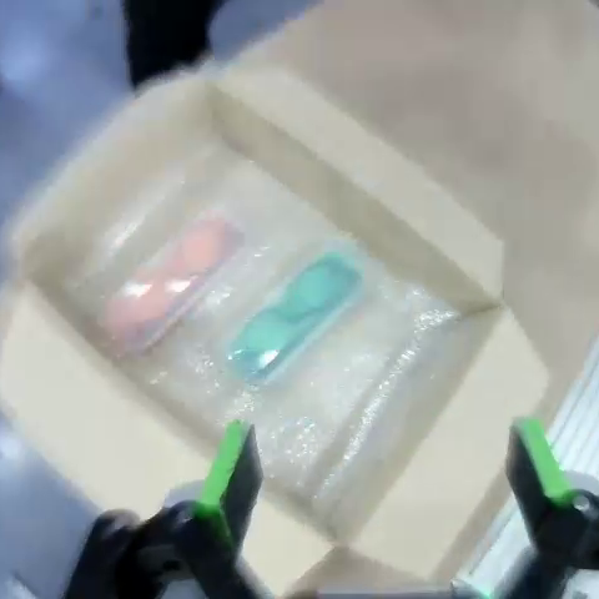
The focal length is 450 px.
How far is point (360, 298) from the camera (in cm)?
47.6
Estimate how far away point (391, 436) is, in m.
0.421
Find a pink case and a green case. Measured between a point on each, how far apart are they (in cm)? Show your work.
Pink case: pixel (172, 281), depth ≈ 42.7 cm
Green case: pixel (297, 315), depth ≈ 45.3 cm
Offset across the image ≈ 12.9 cm
Depth offset = 45.3 - 42.7 = 2.6 cm
Total distance = √(offset across the image² + depth offset²) = √(12.9² + 2.6²) = 13.2 cm
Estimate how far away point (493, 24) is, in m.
0.622
